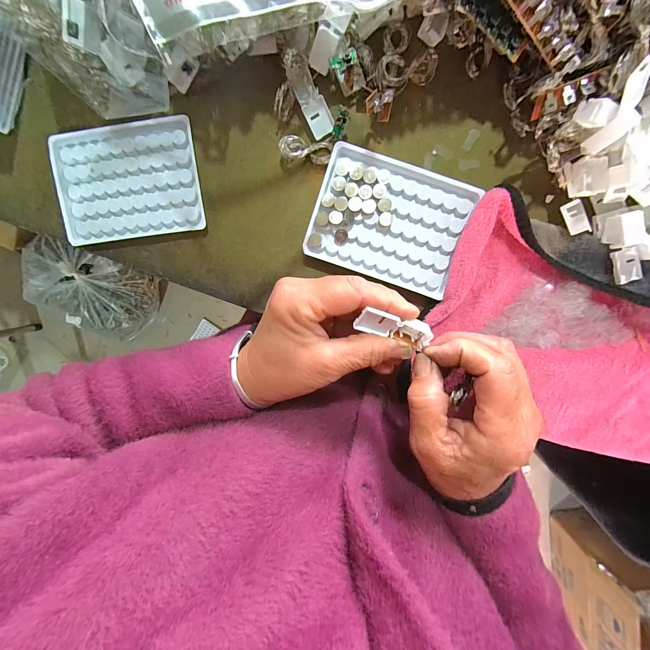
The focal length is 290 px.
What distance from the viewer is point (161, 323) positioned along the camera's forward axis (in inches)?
40.96

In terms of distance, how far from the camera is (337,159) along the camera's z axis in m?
0.24

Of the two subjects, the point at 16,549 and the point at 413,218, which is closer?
the point at 16,549

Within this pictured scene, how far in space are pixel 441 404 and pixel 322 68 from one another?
10.58 inches

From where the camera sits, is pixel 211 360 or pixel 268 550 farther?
pixel 211 360

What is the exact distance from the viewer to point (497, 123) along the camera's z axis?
237mm

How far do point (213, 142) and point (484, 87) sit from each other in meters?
0.23

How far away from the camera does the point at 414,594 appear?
0.471 feet

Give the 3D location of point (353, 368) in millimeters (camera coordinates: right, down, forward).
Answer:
(19, 29, 197)

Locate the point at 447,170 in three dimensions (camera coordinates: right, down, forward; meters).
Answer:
(0.103, -0.131, 0.245)

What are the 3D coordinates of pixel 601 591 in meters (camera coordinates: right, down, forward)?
(0.861, 0.831, 0.903)

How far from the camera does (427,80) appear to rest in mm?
230

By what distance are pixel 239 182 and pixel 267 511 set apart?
0.26m

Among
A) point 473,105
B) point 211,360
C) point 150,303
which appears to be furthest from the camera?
point 150,303

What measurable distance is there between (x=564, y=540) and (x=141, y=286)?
1670mm

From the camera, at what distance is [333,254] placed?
255 mm

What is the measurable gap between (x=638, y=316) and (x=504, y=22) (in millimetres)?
251

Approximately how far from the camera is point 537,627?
8.27 inches

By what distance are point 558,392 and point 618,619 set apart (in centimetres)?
118.4

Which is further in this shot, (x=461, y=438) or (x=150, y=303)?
(x=150, y=303)

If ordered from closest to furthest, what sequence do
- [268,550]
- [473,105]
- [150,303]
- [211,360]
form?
1. [268,550]
2. [211,360]
3. [473,105]
4. [150,303]

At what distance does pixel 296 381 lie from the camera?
19.0 cm

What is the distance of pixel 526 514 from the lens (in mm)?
210
